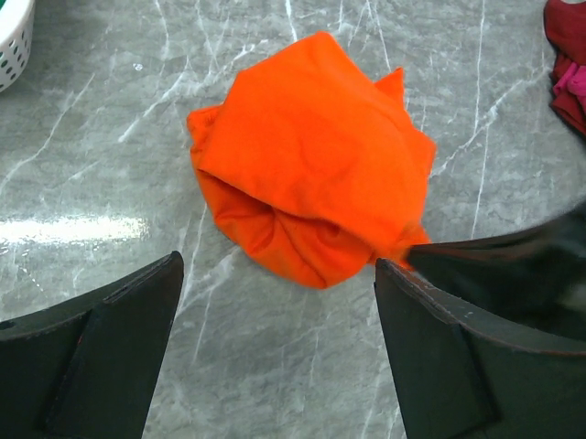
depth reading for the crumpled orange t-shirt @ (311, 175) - 25.7 cm
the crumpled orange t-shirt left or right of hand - right
